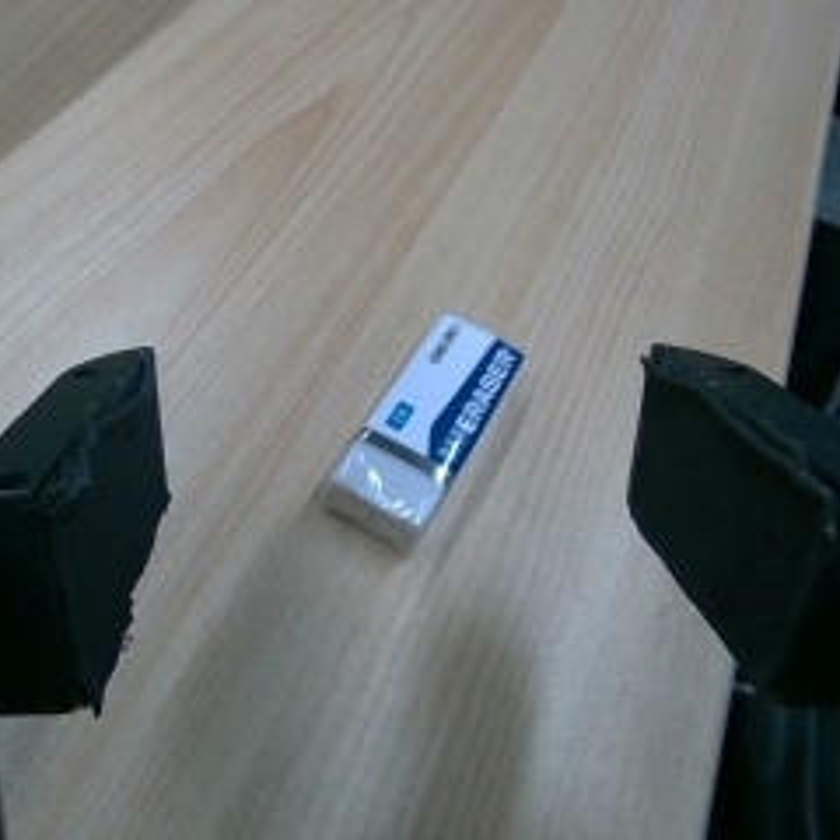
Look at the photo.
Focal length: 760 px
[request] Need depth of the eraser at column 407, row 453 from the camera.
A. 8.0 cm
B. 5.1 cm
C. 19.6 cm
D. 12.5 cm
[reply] D. 12.5 cm
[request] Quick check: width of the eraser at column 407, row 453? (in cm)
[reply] 1.7 cm
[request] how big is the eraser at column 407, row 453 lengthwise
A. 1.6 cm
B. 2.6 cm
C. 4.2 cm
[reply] C. 4.2 cm
